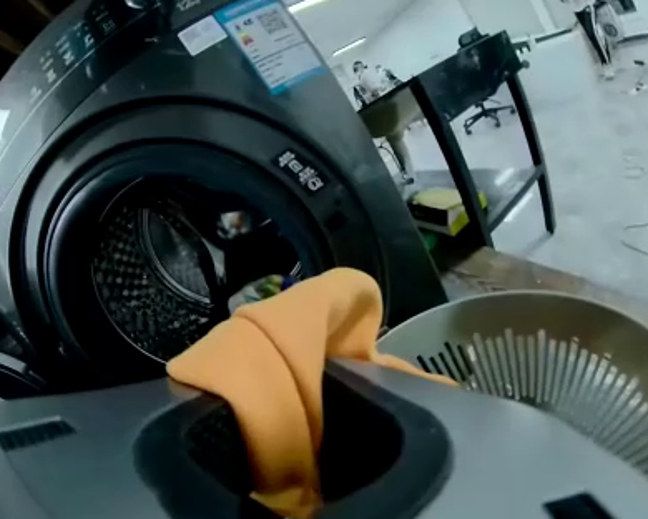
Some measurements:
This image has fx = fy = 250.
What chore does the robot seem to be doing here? Handling laundry at a washer
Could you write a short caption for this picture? An orange cloth hangs over the gripper in front of a dark front-loading washing machine.
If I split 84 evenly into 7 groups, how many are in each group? Each group has 12, because 84 divided by 7 is 12.
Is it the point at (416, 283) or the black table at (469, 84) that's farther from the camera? black table at (469, 84)
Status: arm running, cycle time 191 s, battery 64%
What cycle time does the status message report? 191 s
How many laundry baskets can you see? There is one laundry basket in view.
